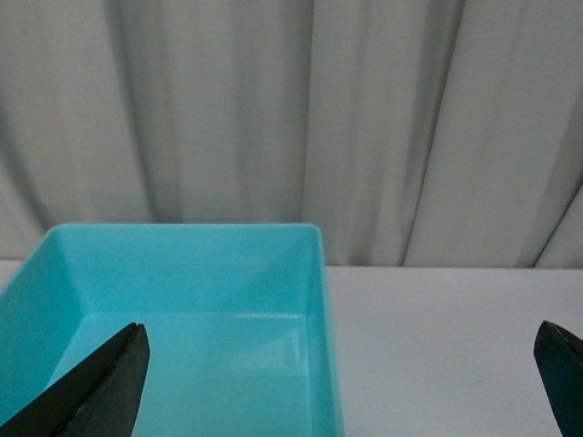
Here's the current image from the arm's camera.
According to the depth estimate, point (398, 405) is 0.394 m from the camera.
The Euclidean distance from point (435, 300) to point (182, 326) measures 0.262 m.
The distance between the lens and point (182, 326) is 0.460 m.
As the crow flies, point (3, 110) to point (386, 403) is 0.441 m.
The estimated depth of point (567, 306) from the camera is 0.503 m.
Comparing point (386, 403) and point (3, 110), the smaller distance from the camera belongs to point (386, 403).
